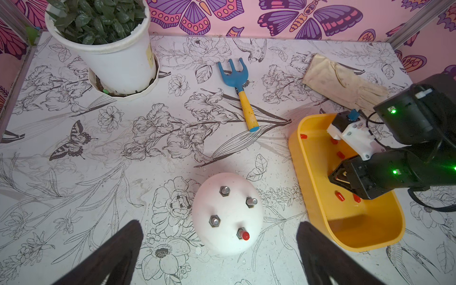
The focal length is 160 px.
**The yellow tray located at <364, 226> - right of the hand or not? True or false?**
True

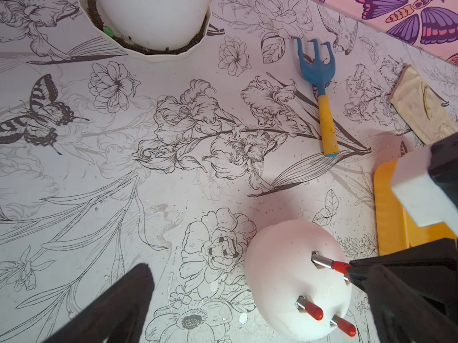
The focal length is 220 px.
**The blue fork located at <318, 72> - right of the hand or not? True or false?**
True

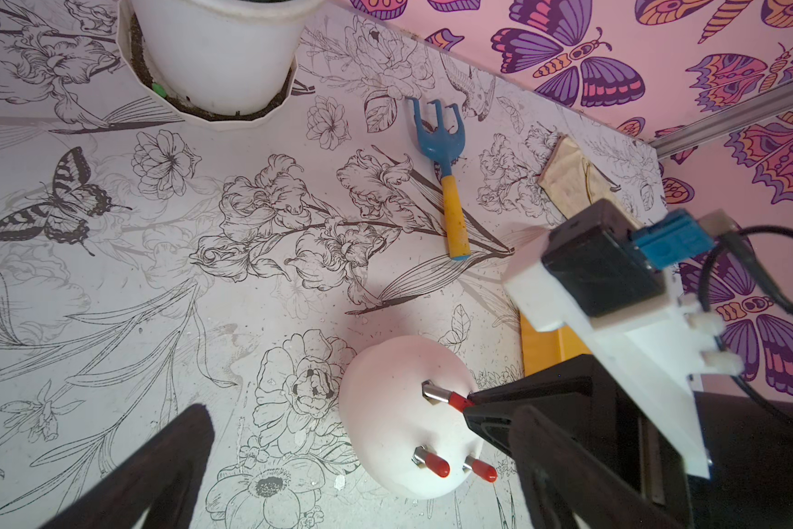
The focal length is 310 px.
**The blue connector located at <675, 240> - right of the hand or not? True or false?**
True

